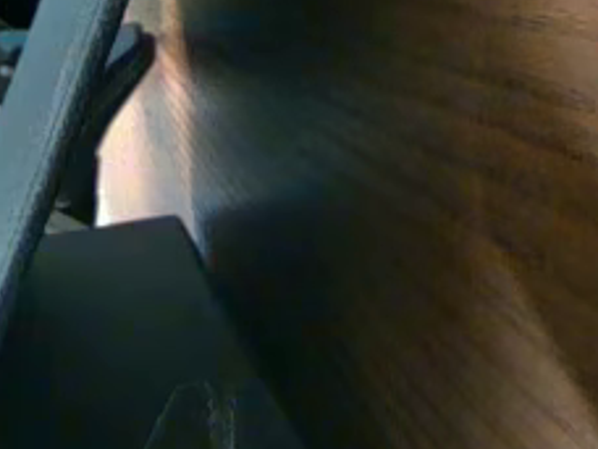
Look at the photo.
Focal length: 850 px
does the camera sit more than 5.9 inches from the spot at pixel (77, 418)
Write 1 for yes and 0 for no.
Answer: 1
Looking at this photo, is the spot at pixel (541, 166) or the spot at pixel (402, 43) farther from where the picture was taken?
Answer: Checking the spot at pixel (541, 166) against the spot at pixel (402, 43), the farther from the camera turns out to be the spot at pixel (402, 43).
Between the spot at pixel (224, 72) and the spot at pixel (588, 271), how far is it in inches?
Answer: The spot at pixel (588, 271) and the spot at pixel (224, 72) are 6 inches apart.
So how far away from us is the spot at pixel (224, 72) in this picture in inches?
Answer: Along the camera's viewing axis, the spot at pixel (224, 72) is 8 inches out.
What is the Euclidean distance between the spot at pixel (402, 43) and the spot at pixel (77, 418) in inches?
Answer: Straight-line distance, the spot at pixel (402, 43) to the spot at pixel (77, 418): 6 inches.
Need depth of the spot at pixel (276, 445) from the camera. Measure in inches.
Answer: The photo places the spot at pixel (276, 445) at a depth of 3 inches.
How much distance separates the camera from the spot at pixel (59, 413) in inches?
Answer: The range from the camera to the spot at pixel (59, 413) is 9 inches.
